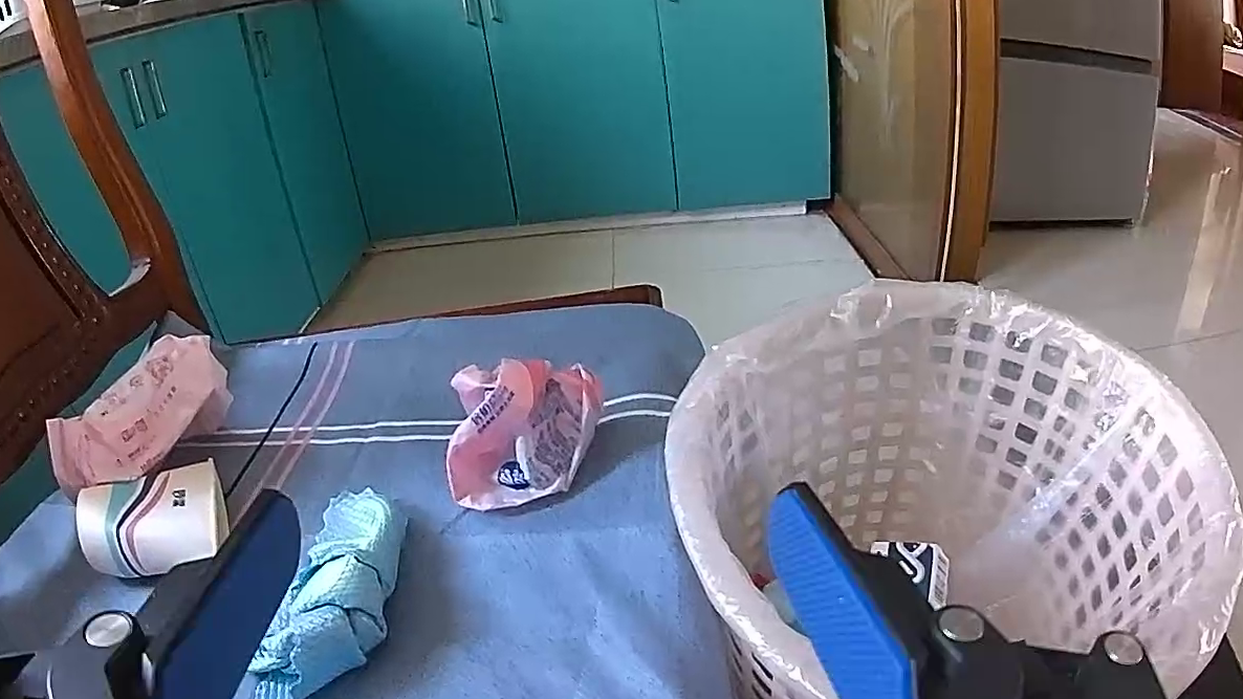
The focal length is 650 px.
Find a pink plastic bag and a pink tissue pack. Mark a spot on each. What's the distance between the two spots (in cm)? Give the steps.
Pink plastic bag: at (522, 441), depth ~ 29.8 cm
Pink tissue pack: at (172, 393), depth ~ 35.3 cm
Difference across the image ~ 22.0 cm
Depth difference = 35.3 - 29.8 = 5.5 cm
Straight-line distance = sqrt(difference across the image**2 + depth difference**2) = sqrt(22.0**2 + 5.5**2) = 22.7 cm
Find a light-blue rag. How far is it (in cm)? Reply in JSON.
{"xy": [329, 620], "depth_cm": 22.0}
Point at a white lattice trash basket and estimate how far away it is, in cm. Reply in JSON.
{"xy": [969, 422], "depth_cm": 33.5}
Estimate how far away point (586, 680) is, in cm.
21.5
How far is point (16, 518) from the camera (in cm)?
35.2
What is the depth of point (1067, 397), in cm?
27.7
